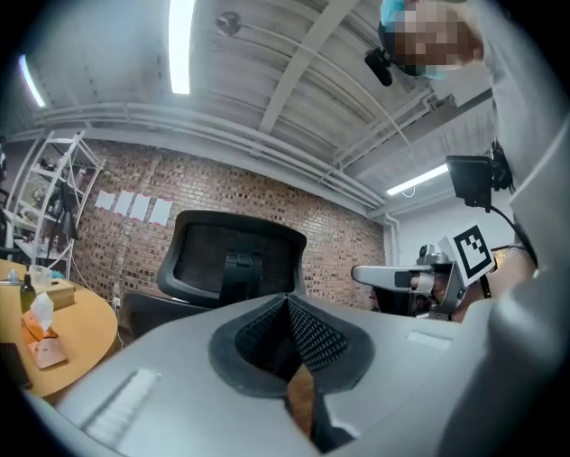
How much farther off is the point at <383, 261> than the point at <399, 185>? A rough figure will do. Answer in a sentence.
How much farther the point at <383, 261> is than the point at <399, 185> from the camera: 117 centimeters.
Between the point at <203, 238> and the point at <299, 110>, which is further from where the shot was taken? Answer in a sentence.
Between the point at <299, 110> and the point at <203, 238>, the greater distance from the camera belongs to the point at <299, 110>.
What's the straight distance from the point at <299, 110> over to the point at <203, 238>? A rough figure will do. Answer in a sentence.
distance from the point at <299, 110> to the point at <203, 238> is roughly 190 centimeters
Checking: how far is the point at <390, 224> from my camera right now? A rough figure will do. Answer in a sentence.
From the viewpoint of this photo, the point at <390, 224> is 269 centimeters away.
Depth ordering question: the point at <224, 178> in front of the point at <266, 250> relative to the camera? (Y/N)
N.
